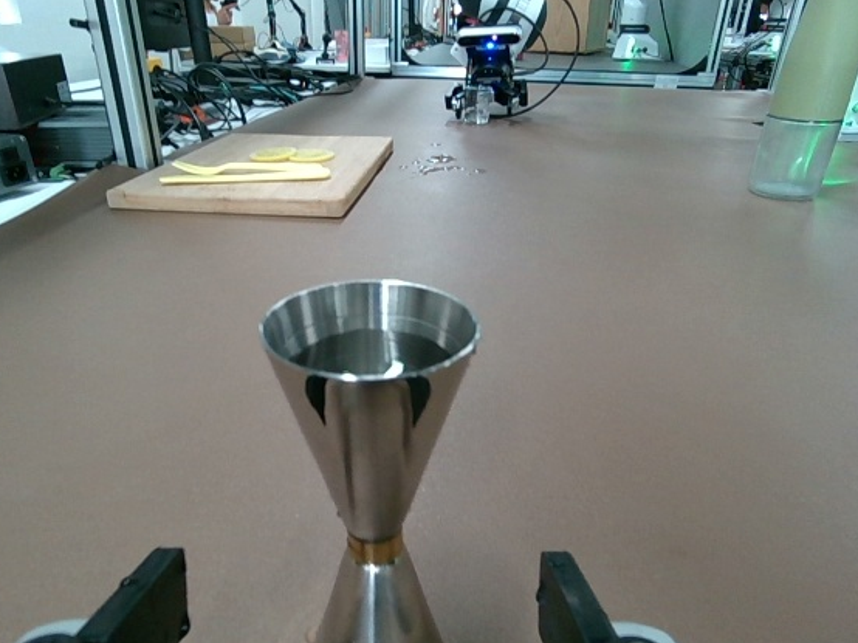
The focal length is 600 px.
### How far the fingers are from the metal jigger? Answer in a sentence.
It measures 5.9 cm.

